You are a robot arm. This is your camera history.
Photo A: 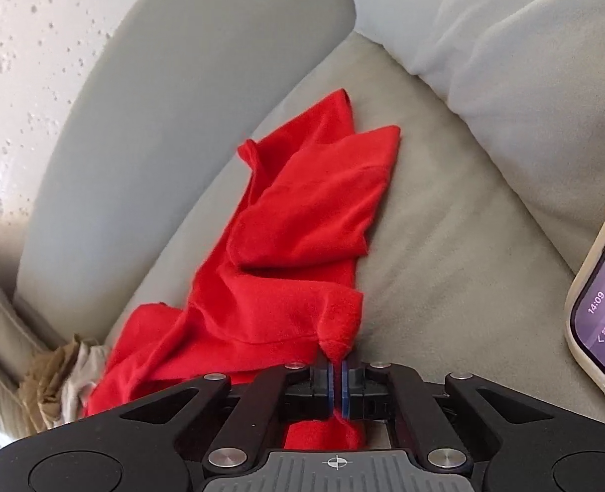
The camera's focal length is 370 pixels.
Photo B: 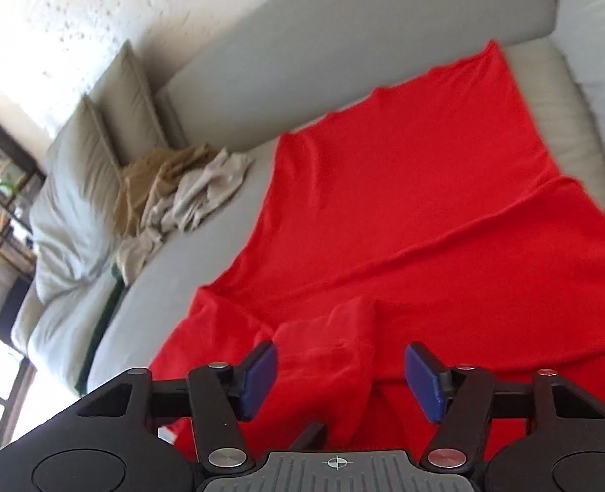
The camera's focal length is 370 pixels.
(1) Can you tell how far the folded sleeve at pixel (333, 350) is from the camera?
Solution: ~232mm
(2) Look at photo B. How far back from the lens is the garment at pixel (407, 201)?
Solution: ~348mm
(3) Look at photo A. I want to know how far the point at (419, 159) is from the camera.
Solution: ~191mm
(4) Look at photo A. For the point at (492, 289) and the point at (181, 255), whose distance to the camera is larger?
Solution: the point at (181, 255)
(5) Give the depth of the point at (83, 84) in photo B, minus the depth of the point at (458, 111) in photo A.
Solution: 879mm
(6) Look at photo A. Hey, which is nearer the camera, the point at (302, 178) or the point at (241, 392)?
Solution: the point at (241, 392)
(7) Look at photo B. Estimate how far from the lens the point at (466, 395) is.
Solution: ~75mm
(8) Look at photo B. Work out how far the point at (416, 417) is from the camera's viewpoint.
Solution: ~184mm
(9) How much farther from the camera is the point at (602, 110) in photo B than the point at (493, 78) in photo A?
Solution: 122mm
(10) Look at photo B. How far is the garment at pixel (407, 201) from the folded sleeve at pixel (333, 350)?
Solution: ~180mm
